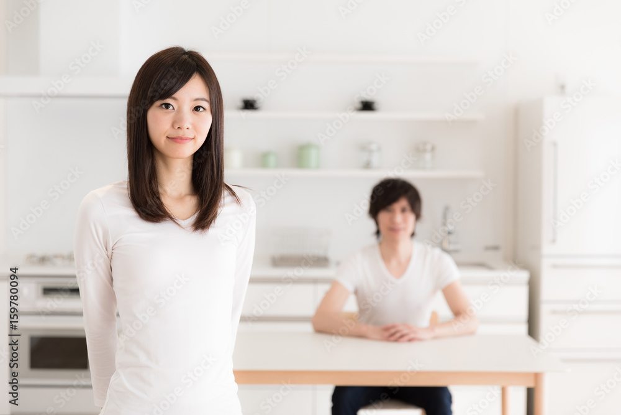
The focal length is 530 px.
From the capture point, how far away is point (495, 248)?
365cm

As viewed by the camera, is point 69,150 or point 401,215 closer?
point 401,215

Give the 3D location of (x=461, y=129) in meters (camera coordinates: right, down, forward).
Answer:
(1.03, -0.53, 3.64)

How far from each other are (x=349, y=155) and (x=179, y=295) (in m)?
2.65

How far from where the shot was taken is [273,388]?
3.09m

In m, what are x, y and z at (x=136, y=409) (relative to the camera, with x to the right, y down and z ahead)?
(-0.34, 0.40, 1.06)

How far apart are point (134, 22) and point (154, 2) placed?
185mm

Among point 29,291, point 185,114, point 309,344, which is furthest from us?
point 29,291

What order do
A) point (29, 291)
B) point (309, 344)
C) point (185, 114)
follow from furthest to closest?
point (29, 291), point (309, 344), point (185, 114)

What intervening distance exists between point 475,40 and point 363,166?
3.76ft

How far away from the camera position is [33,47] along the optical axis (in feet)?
11.5

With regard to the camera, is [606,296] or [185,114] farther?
[606,296]

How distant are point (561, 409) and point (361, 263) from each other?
1830 mm

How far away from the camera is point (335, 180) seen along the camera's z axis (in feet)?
12.0

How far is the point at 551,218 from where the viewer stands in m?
3.12

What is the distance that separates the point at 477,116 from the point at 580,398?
5.91 ft

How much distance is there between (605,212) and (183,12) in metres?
2.92

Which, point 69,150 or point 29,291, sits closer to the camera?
point 29,291

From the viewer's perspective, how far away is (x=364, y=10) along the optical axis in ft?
11.8

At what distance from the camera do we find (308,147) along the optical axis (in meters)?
3.45

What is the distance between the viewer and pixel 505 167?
12.0 ft

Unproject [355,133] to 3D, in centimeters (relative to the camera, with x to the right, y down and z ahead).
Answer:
(31, -50, 361)

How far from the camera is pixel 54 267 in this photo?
2994 mm
